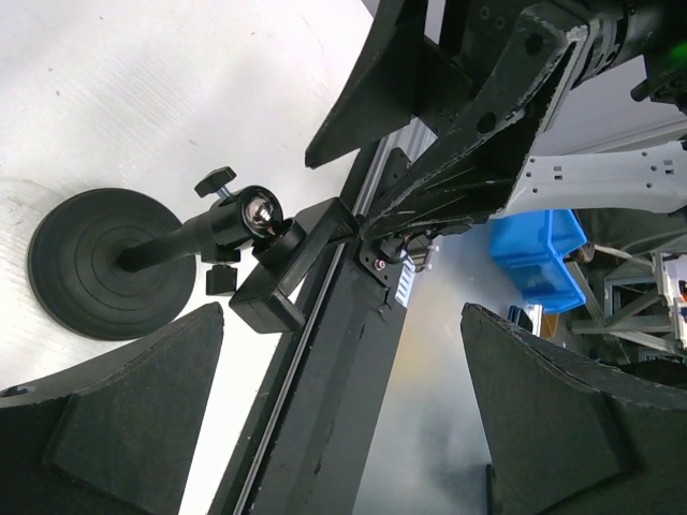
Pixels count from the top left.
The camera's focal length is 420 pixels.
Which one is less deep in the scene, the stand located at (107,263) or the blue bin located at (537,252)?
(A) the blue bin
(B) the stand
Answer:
B
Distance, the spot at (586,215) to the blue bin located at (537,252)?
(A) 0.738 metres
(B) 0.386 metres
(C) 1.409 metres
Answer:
C
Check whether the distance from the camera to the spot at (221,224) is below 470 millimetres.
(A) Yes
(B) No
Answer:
A
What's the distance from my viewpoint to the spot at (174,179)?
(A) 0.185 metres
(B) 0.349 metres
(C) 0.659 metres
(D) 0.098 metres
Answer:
B
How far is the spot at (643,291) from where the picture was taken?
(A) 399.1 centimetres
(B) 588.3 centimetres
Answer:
A
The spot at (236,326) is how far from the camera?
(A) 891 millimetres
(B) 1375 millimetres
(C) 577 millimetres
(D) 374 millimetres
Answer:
D
